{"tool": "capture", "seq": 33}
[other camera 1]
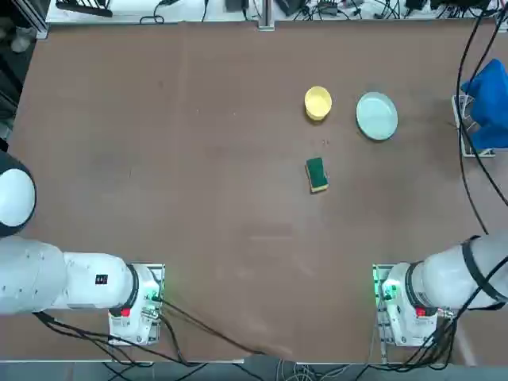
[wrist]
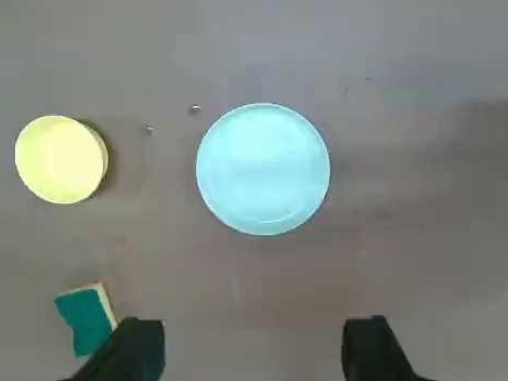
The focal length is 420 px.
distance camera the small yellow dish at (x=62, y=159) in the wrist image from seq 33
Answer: 612 mm
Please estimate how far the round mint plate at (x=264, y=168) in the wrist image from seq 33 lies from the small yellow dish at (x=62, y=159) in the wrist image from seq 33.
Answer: 286 mm
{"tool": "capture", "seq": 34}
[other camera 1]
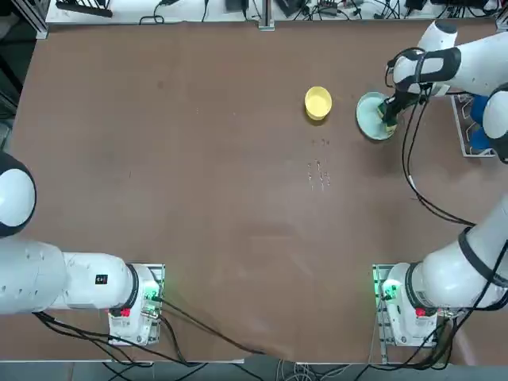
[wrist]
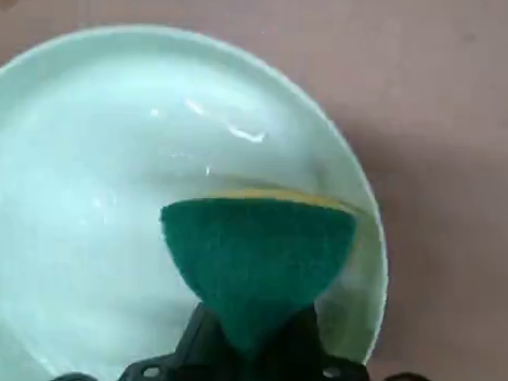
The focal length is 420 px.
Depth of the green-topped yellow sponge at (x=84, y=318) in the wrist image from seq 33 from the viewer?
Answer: 642 mm
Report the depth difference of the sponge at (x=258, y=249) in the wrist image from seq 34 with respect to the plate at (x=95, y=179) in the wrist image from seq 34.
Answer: -51 mm
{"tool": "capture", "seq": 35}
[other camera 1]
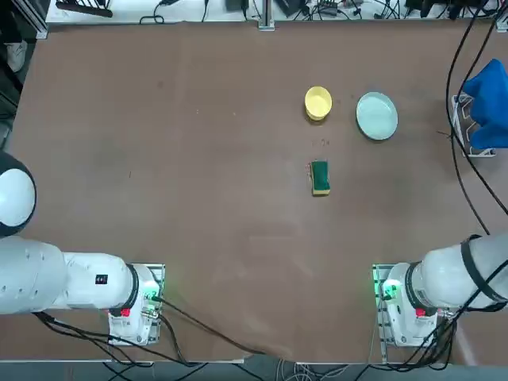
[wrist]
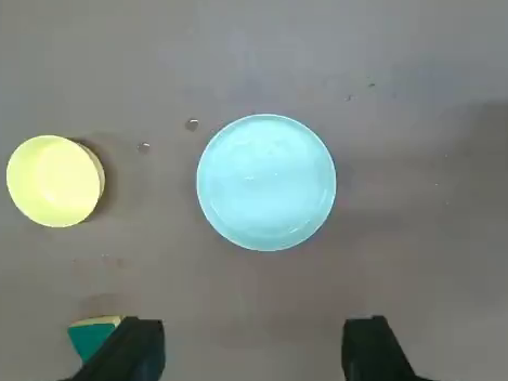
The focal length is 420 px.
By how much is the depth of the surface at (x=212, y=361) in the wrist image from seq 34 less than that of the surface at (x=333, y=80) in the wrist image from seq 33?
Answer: 451 mm
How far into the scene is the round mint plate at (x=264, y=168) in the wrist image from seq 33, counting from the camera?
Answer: 591 mm
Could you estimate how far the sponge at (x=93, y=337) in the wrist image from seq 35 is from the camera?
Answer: 610 mm
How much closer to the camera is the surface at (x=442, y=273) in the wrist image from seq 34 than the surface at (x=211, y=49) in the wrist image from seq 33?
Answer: 399 mm
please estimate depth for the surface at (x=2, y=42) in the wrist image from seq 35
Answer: 561 mm
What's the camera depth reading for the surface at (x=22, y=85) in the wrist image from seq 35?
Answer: 571 mm
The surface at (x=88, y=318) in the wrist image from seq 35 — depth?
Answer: 632 mm
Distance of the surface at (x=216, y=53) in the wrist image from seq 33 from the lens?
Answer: 567 mm
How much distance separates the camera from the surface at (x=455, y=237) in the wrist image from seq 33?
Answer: 591 mm
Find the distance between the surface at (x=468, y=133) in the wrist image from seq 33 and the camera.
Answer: 558 mm
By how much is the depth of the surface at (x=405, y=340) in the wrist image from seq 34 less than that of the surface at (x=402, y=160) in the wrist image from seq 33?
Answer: 400 mm
